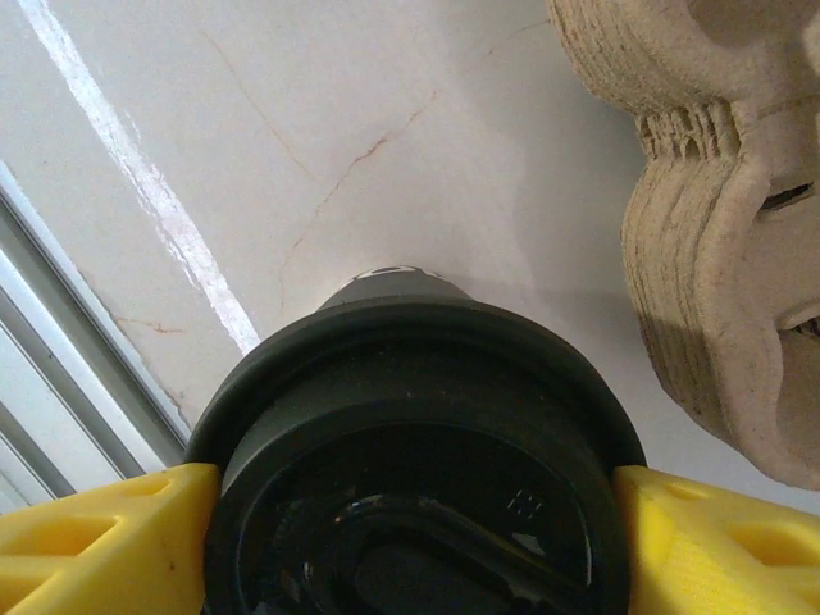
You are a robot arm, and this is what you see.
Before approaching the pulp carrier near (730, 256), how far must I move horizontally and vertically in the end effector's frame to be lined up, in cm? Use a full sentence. To center the pulp carrier near (730, 256) on the tool axis, the gripper moves 7.2 centimetres to the right and 3.2 centimetres up.
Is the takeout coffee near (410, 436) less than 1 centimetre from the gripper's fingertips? no
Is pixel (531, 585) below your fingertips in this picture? Yes.
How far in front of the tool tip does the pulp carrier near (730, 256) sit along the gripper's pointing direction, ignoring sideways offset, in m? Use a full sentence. Along where the gripper points, the separation between its tips and the pulp carrier near (730, 256) is 0.038 metres.
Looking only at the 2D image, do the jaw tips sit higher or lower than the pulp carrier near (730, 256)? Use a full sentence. The jaw tips are lower in the 2D image.
